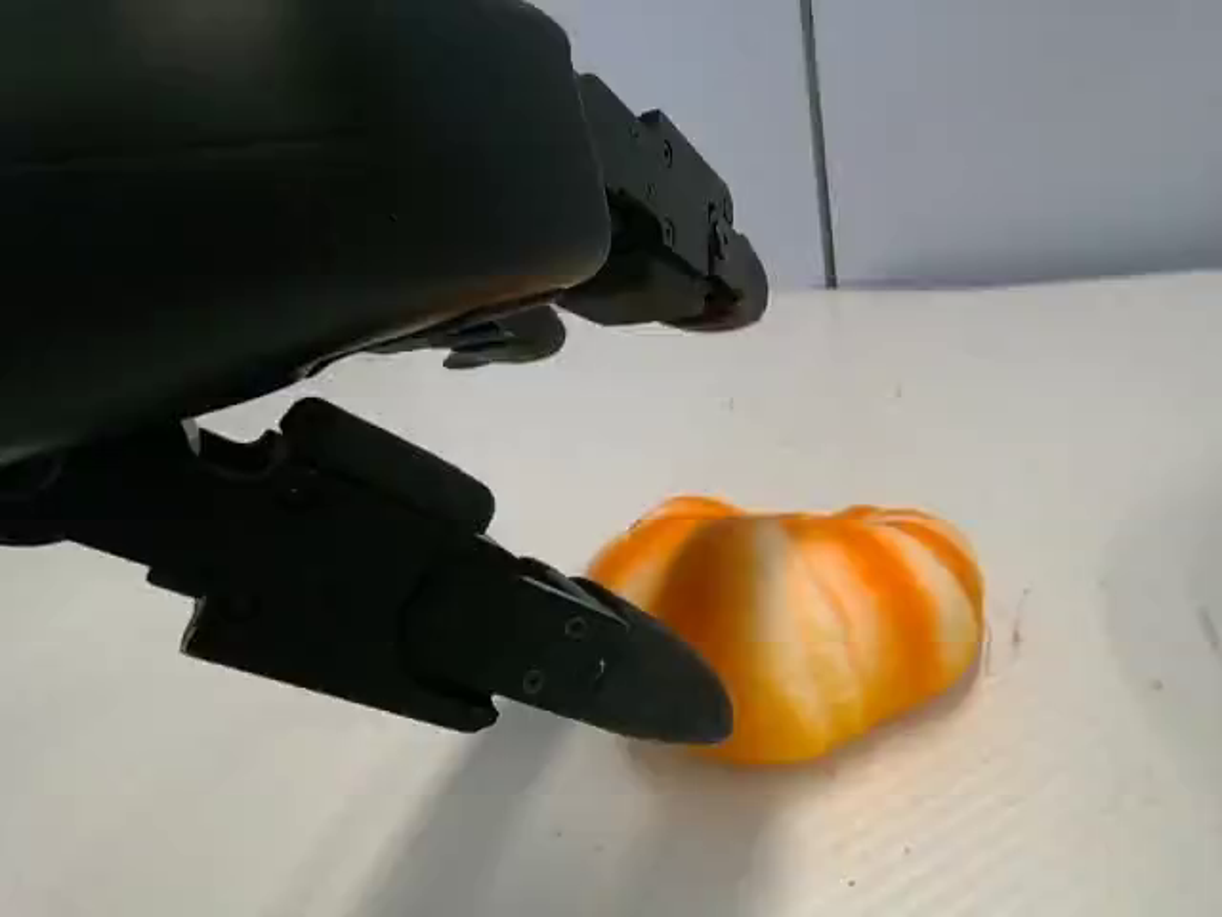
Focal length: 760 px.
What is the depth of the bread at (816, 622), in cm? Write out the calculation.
Actual size: about 6.2 cm
Edges: (750, 510), (879, 727)
Apparent size = sqrt((879 - 750)^2 + (727 - 510)^2) = 252 px
Distance from the camera = focal length * actual size / apparent size = 760 * 6.2 / 252 = 18.7 cm
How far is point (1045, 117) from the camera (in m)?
0.398
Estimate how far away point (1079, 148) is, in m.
0.400
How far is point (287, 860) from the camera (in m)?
0.187
